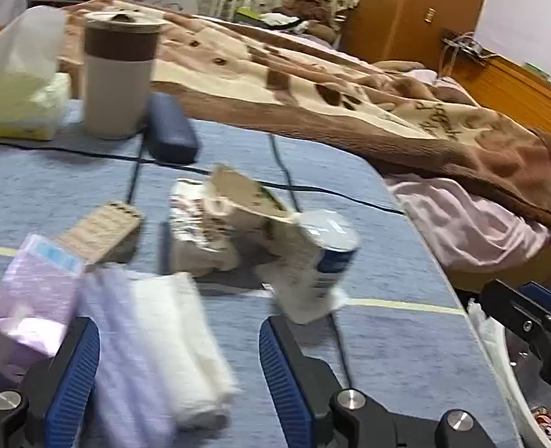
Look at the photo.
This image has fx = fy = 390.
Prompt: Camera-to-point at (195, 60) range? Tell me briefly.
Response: 93.3cm or so.

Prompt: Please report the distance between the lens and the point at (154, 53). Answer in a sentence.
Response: The depth is 36.4cm.

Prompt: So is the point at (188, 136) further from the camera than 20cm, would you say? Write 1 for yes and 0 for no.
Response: 1

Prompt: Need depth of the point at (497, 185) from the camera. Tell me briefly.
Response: Somewhere near 80.6cm.

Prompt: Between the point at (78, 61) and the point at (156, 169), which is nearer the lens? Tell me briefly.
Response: Closer: the point at (156, 169)

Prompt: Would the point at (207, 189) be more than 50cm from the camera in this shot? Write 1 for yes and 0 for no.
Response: 0

